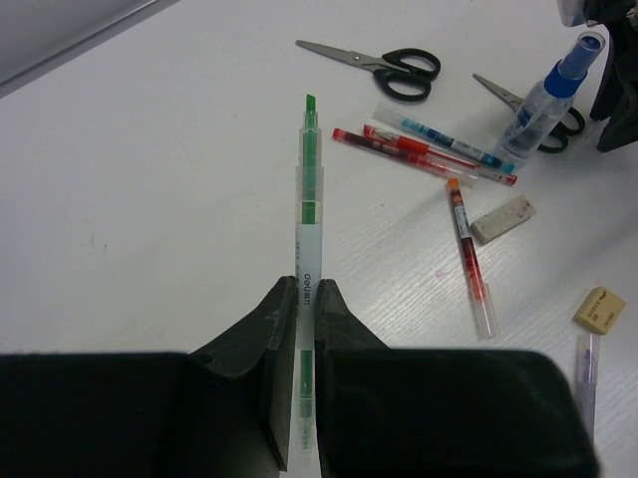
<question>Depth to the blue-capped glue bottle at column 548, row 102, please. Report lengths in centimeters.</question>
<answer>28.4 centimeters</answer>
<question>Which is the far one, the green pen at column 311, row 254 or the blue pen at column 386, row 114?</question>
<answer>the blue pen</answer>
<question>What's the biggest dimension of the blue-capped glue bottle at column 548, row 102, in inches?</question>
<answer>4.6 inches</answer>
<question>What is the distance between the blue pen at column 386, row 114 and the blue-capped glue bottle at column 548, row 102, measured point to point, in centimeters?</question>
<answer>14.6 centimeters</answer>
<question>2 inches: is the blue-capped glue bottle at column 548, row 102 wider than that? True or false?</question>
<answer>false</answer>
